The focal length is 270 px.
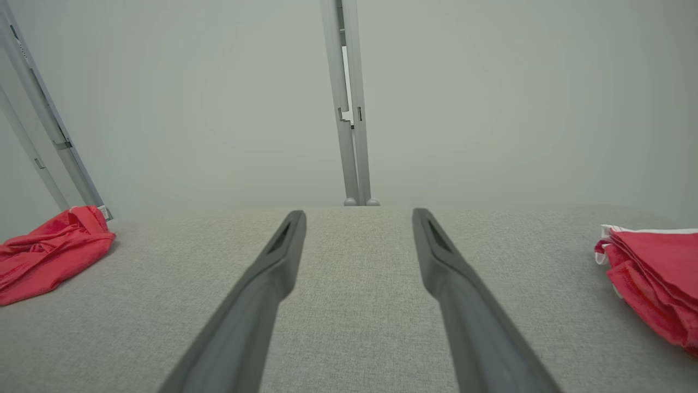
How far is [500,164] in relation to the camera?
2.221 ft

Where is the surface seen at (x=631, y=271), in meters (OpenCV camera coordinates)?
(0.252, 0.068, 0.228)

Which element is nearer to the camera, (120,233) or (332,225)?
(332,225)

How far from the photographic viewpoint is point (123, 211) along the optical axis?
3.356ft

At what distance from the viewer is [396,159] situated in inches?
28.63

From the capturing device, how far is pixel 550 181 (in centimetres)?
66.9

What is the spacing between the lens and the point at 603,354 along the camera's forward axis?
0.203 m

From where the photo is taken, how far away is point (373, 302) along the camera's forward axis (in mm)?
271

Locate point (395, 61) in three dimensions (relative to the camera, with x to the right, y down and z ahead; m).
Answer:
(0.110, -0.314, 0.628)

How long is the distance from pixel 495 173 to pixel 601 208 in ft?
0.973

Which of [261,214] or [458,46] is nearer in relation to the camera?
[261,214]

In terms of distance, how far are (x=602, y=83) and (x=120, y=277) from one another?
953 millimetres

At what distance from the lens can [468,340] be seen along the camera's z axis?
0.061m

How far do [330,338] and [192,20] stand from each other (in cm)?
83.0

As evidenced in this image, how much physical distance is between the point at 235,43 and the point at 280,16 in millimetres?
141

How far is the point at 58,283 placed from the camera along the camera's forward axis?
35.5 centimetres

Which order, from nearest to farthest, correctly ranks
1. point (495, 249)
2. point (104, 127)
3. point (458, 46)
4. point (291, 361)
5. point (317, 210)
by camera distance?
point (291, 361), point (495, 249), point (317, 210), point (458, 46), point (104, 127)

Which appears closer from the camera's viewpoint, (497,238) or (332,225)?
(497,238)

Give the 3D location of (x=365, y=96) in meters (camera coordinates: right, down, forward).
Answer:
(0.043, -0.248, 0.676)

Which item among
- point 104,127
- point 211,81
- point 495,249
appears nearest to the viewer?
point 495,249

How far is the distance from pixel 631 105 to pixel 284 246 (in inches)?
32.68

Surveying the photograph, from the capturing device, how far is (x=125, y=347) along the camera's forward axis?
256mm

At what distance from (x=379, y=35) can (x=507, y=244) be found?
52.7cm
